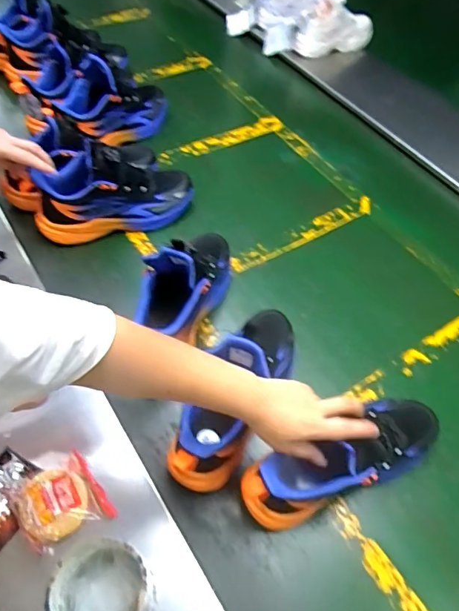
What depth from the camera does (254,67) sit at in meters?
1.302

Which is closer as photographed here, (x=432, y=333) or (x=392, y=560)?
(x=392, y=560)

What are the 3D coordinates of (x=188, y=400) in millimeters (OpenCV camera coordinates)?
(-38, 88, 433)

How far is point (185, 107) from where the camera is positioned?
1.055m

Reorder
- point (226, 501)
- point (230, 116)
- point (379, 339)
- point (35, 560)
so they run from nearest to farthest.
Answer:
point (35, 560) → point (226, 501) → point (379, 339) → point (230, 116)

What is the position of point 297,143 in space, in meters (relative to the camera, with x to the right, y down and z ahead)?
(0.150, -0.355, 1.009)

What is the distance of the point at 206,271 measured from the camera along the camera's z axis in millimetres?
656

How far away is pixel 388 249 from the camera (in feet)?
2.752

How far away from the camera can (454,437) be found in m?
0.634

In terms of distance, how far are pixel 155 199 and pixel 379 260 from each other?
0.410m

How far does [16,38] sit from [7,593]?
3.628ft

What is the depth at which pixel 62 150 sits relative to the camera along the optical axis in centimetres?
77.7

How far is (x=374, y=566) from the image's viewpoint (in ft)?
1.799

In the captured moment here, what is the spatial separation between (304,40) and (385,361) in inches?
36.41

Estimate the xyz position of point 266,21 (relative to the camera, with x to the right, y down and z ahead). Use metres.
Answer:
(0.103, -0.790, 1.278)

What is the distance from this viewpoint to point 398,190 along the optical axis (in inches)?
38.51

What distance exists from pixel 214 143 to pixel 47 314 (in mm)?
765

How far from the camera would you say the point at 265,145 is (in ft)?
3.364

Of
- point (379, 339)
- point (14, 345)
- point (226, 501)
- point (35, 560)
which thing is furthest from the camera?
point (379, 339)

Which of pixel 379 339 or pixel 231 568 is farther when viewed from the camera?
pixel 379 339

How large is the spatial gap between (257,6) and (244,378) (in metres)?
1.254

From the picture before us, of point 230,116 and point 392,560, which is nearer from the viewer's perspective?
point 392,560
